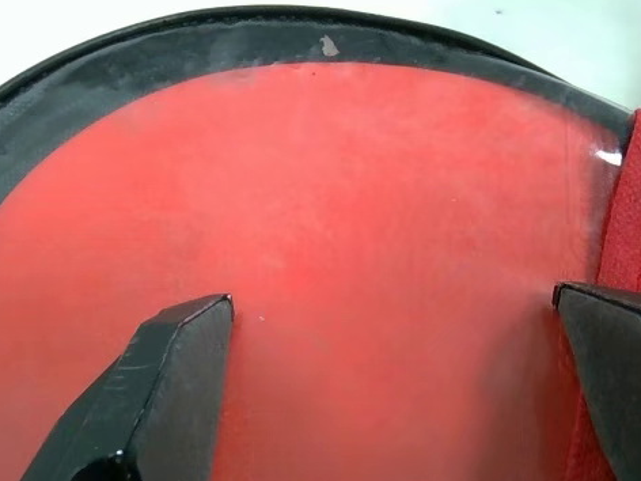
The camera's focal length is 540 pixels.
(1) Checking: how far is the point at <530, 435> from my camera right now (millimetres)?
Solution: The depth is 96 mm.
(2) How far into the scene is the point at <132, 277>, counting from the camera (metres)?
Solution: About 0.115 m.
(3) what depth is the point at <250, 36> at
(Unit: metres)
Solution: Maybe 0.148 m.
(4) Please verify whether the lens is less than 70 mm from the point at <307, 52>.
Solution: No.
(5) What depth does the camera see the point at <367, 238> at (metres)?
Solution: The camera is 0.119 m from the point at <367, 238>.
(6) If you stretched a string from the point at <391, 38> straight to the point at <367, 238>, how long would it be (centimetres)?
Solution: 6.3 cm
